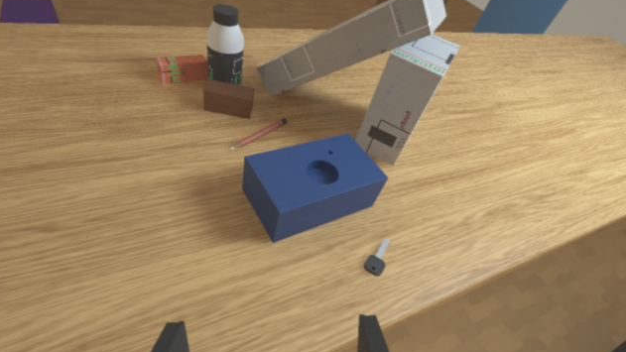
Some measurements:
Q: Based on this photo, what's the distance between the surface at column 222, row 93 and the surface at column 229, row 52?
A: about 2.1 inches
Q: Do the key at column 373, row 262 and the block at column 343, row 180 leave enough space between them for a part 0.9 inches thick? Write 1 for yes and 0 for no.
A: 1
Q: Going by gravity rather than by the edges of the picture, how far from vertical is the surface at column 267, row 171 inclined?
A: about 90 degrees
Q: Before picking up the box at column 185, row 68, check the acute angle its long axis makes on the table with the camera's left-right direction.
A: about 33 degrees
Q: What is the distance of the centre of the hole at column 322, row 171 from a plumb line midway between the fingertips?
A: about 7.8 inches
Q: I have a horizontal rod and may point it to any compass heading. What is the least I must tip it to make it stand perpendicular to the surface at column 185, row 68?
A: about 1 degree
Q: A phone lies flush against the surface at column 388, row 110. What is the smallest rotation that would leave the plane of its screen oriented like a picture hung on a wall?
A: about 0 degrees
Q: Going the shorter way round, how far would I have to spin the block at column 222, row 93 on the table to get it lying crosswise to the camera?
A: about 1 degree
